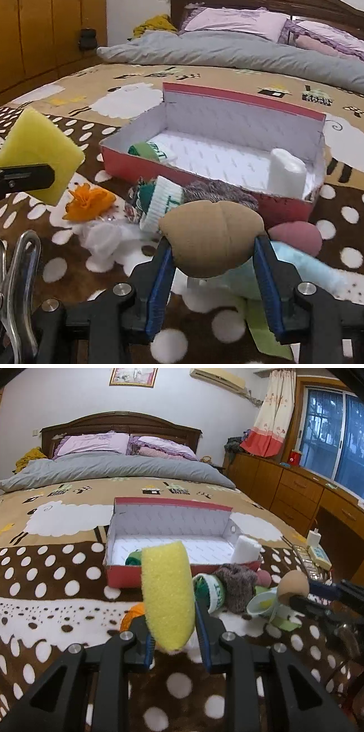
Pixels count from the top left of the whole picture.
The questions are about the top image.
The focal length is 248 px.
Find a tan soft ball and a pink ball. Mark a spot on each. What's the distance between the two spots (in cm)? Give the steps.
Tan soft ball: at (212, 238), depth ≈ 11.0 cm
Pink ball: at (296, 238), depth ≈ 21.8 cm
Difference across the image ≈ 8.2 cm
Depth difference = 21.8 - 11.0 = 10.8 cm
Total distance = √(difference across the image² + depth difference²) = √(8.2² + 10.8²) = 13.6 cm
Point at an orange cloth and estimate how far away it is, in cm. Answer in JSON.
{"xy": [92, 203], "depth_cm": 24.7}
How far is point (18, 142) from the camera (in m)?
0.141
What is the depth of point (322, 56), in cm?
94.2
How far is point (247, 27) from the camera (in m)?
1.393
